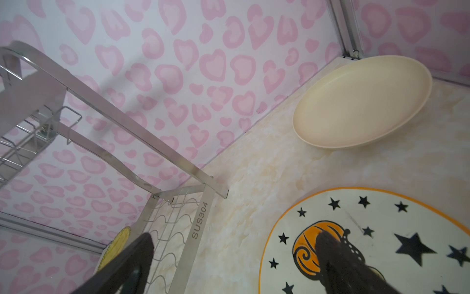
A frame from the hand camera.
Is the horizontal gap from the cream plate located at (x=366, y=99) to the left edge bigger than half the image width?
yes
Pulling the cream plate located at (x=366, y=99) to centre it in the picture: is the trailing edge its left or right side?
right
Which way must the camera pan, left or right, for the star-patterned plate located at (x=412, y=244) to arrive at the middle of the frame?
right
